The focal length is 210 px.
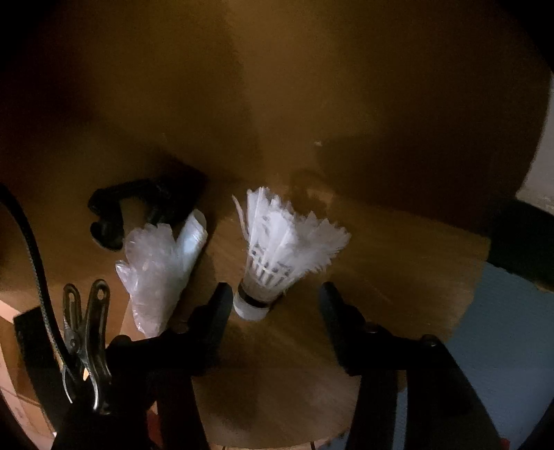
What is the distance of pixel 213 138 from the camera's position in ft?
0.53

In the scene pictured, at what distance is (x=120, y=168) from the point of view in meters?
0.23

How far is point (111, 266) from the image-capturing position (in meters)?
0.29

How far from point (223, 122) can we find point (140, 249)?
0.512 ft

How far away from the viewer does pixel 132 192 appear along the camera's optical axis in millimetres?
238

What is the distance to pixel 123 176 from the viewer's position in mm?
240

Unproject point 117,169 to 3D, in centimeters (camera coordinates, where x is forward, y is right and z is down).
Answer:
(23.2, -22.5, -8.9)

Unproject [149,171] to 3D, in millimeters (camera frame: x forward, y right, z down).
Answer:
(257, -180, -86)

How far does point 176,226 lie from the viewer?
288 millimetres

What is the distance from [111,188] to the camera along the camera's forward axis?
0.722 feet

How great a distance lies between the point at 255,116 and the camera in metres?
0.12

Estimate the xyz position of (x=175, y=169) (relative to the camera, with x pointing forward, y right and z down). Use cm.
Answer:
(27.5, -14.5, -9.0)

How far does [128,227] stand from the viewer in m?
0.28
